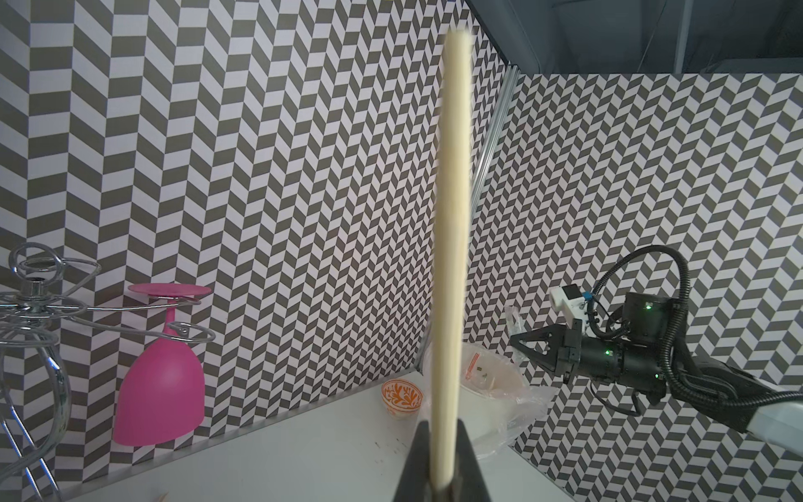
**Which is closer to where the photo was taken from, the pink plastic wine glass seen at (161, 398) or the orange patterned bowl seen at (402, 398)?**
the pink plastic wine glass

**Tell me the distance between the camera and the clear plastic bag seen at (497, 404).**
46.1 cm

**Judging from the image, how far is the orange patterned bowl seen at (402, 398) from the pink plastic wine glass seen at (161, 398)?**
48.4 cm

